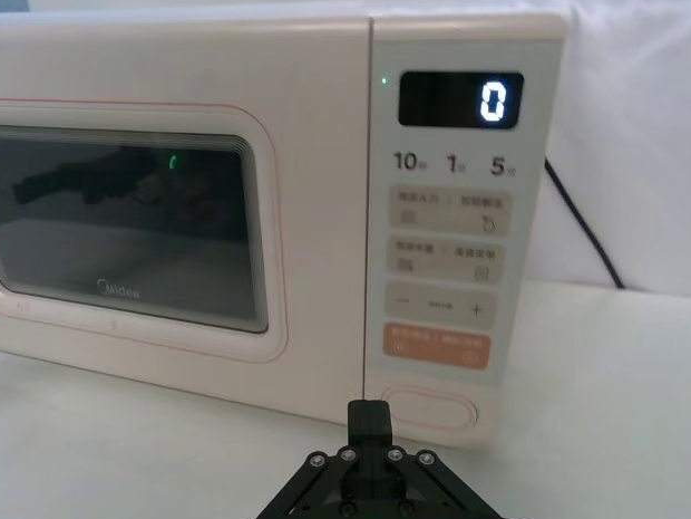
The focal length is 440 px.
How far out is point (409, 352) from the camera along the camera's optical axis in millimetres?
254

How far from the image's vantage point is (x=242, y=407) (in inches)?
12.89

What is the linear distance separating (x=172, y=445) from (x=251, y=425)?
5.4 centimetres

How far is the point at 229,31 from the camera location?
205mm

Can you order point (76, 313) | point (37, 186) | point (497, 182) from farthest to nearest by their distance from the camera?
point (76, 313)
point (37, 186)
point (497, 182)

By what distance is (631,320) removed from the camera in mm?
418

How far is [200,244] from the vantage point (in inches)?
10.66

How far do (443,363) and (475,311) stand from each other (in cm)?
3.9

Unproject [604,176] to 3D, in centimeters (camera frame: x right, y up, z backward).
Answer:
(27.5, 8.7, -46.1)

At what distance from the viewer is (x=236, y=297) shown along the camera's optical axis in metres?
0.280

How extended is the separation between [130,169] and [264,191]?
8.8 centimetres

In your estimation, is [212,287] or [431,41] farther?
[212,287]

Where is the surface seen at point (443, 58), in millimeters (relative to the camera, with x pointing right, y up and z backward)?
(41, 85, -186)

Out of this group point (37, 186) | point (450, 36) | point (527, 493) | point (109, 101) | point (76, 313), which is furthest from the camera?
point (76, 313)

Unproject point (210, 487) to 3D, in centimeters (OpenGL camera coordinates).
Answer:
(-8.4, -14.1, -26.9)

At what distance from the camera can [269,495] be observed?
0.864 feet

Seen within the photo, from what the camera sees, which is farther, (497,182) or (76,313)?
(76,313)

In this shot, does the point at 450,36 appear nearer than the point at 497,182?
Yes

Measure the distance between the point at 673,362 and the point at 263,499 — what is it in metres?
0.344

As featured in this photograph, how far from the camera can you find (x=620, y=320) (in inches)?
16.49

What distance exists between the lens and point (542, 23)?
17.2 centimetres

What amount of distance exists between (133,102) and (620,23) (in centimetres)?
42.1

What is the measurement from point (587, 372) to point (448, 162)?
254 millimetres
